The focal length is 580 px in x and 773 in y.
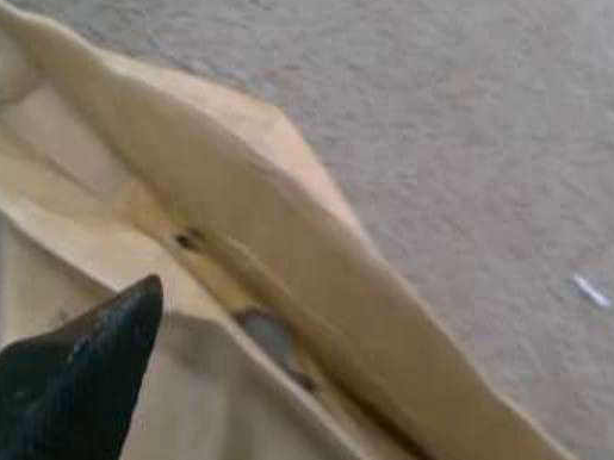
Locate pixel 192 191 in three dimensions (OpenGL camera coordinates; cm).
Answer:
(-3.2, 0.8, -16.9)

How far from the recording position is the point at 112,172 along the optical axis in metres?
0.18

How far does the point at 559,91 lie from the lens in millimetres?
256

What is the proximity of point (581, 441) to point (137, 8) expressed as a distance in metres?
0.20

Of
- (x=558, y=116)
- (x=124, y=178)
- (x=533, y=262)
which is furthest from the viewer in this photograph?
(x=558, y=116)

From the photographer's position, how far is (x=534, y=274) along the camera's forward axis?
206 millimetres

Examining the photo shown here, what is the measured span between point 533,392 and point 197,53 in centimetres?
15.3

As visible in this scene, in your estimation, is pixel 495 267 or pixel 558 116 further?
pixel 558 116

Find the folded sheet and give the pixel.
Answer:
(312, 365)

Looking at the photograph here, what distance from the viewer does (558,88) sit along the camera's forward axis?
0.838ft

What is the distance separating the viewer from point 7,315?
0.16m

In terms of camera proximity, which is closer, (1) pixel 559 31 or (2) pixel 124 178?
(2) pixel 124 178

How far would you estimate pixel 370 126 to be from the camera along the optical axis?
22.5cm

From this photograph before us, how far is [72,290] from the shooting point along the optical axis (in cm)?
16.0

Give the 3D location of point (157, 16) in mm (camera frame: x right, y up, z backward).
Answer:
(-57, 62, -233)

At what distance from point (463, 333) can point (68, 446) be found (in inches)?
5.28

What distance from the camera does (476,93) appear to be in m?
0.24

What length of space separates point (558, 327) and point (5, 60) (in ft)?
0.62
